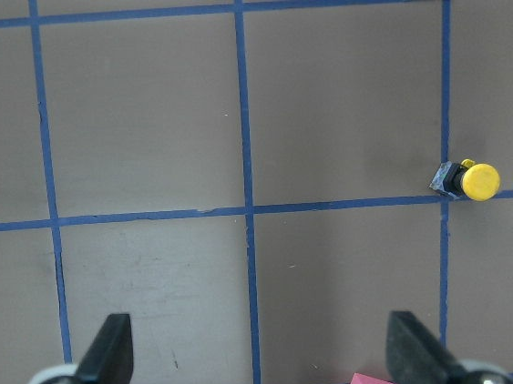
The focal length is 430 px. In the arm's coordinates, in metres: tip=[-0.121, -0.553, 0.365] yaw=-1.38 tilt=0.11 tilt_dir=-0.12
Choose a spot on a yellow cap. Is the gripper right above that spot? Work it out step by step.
Yellow cap: pixel (481, 179)
Where the gripper would land: (235, 217)
Offset right in the image: about 0.254 m
Offset up in the image: about 0.046 m
Image right, in the arm's axes = (cos(yaw), sin(yaw)) = (cos(-1.38), sin(-1.38)) = (0.190, -0.982)
Image up, in the arm's axes = (-sin(yaw), cos(yaw)) = (0.982, 0.190)
Move = offset right * image right + offset up * image up = 0.254 * (0.190, -0.982) + 0.046 * (0.982, 0.190) = (0.093, -0.241) m
Target = tip + move = (-0.121, -0.553) + (0.093, -0.241) = (-0.028, -0.794) m
Distance to move = sqrt(0.093^2 + (-0.241)^2) = 0.258 m
Lined up (within 0.02 m)? 0.258 >= 0.02, so no
